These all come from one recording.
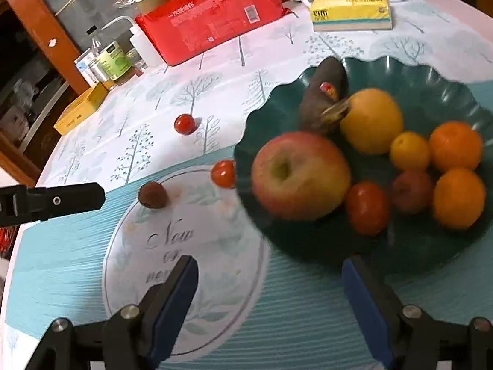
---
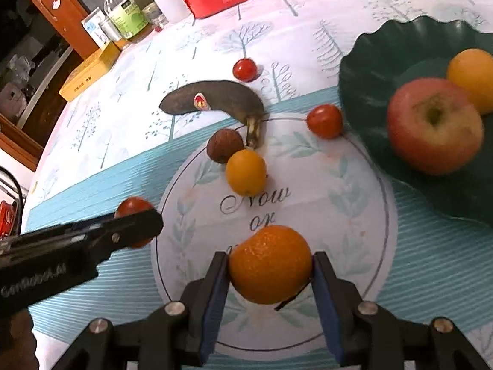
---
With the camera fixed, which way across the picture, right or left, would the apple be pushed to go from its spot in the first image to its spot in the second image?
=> Right
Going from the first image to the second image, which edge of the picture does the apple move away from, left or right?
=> Left
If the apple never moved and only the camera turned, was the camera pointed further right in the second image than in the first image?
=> No
